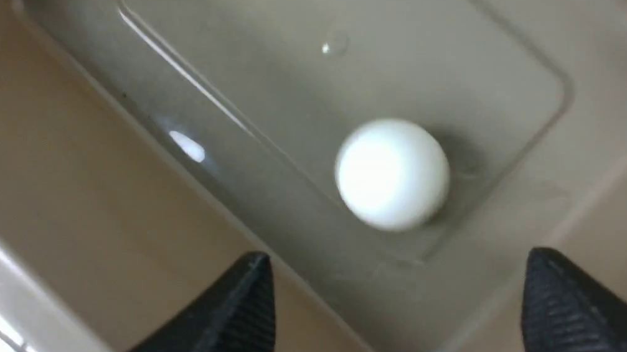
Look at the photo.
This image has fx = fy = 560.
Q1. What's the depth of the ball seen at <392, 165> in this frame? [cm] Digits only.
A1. 20.1

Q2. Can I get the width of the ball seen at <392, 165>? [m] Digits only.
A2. 0.041

